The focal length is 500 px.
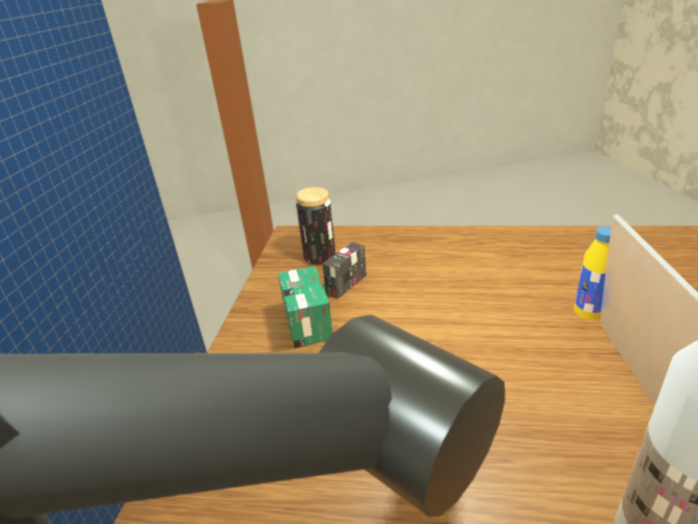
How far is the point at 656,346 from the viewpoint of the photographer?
2.064 ft

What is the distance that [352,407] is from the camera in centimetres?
30.1

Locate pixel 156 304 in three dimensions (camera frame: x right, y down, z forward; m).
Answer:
(-0.454, 0.099, 1.203)

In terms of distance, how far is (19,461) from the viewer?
223mm

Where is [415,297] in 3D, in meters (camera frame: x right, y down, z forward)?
(0.124, 0.066, 0.912)

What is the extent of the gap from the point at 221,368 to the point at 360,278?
694 mm

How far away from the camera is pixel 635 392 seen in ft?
2.240

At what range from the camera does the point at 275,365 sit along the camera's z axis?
30.0cm

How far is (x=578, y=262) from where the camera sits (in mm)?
969

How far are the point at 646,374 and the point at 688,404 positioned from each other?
31.7 cm

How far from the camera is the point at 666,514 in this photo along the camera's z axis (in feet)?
1.447

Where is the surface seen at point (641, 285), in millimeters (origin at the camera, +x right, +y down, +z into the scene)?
(390, 31, 647)

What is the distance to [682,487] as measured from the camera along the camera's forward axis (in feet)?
1.366

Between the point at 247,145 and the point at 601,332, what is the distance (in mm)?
1505

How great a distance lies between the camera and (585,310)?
2.682 feet

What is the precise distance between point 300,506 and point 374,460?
12.67 inches

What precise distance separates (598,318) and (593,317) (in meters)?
0.010
